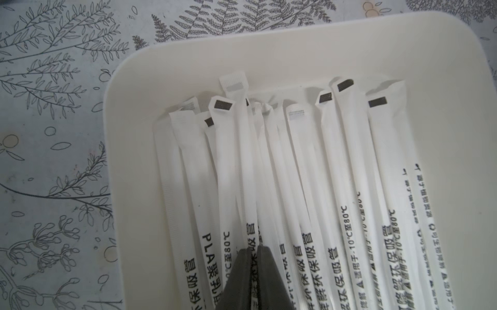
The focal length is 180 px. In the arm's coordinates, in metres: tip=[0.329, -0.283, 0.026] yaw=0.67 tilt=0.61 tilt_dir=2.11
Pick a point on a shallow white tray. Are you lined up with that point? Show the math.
Shallow white tray: at (423, 48)
Where the gripper would land if lowered vertically: (251, 254)
Gap right in the image ≈ 0.101 m
Gap up in the image ≈ 0.109 m
Image right, in the arm's axes = (cos(yaw), sin(yaw)) = (cos(0.67), sin(0.67)) = (0.784, 0.621)
Image up, in the arm's axes = (-sin(yaw), cos(yaw)) = (-0.621, 0.784)
Move = gap right × image right + gap up × image up = 0.101 × (0.784, 0.621) + 0.109 × (-0.621, 0.784) = (0.011, 0.148) m
Goal = tip + move = (0.329, -0.283) + (0.011, 0.148) = (0.340, -0.135) m
Length of the move = √(0.011² + 0.148²) = 0.148 m
Lined up (within 0.02 m)? 0.148 ≥ 0.02, so no
